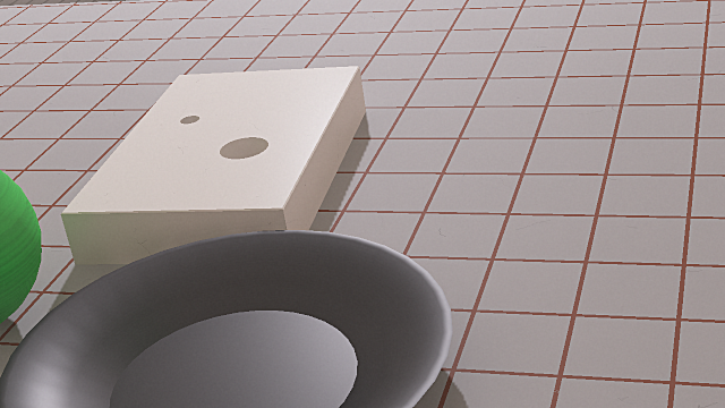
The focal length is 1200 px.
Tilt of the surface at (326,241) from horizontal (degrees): 22
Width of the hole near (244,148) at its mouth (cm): 2.0
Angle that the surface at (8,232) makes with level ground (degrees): 76
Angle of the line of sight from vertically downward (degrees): 62
